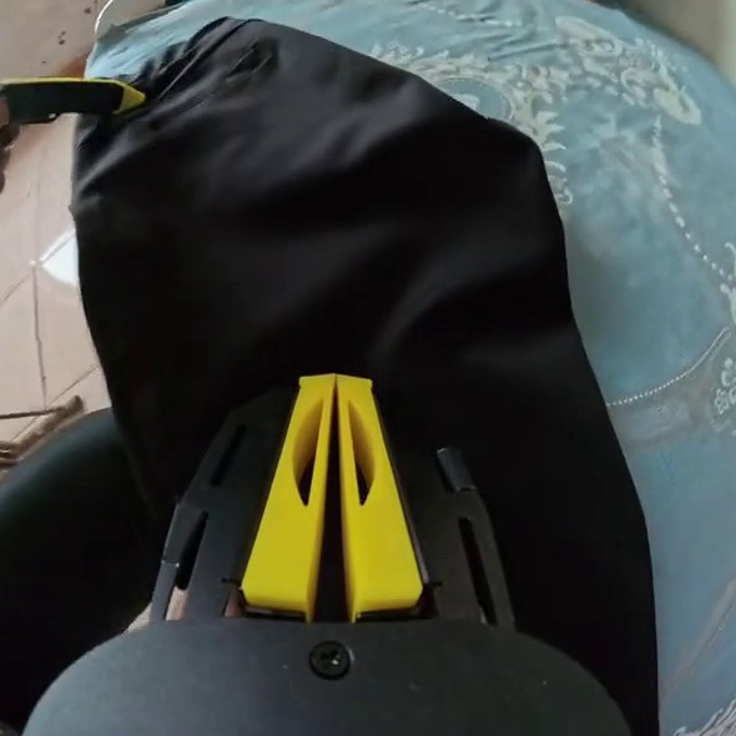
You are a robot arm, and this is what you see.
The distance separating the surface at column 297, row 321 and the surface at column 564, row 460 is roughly 0.216 m.
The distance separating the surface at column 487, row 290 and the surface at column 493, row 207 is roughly 0.068 m.
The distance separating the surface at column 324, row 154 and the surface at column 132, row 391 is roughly 0.250 m.
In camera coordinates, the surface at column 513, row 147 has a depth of 0.240 m.
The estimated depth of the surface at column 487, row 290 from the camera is 0.246 m.
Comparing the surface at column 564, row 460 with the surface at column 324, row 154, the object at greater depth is the surface at column 324, row 154.
